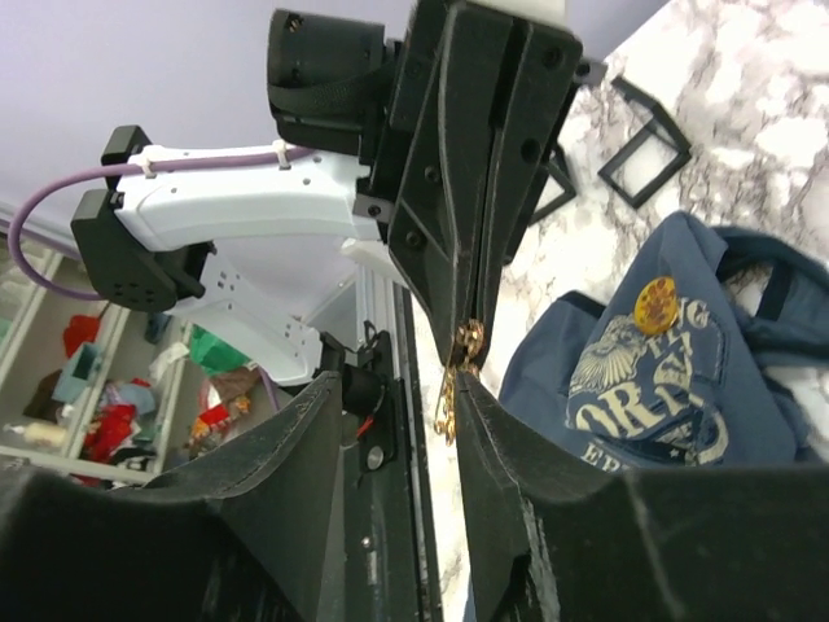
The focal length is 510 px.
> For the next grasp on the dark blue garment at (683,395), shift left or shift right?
right
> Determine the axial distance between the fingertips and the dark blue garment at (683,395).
roughly 0.093 m
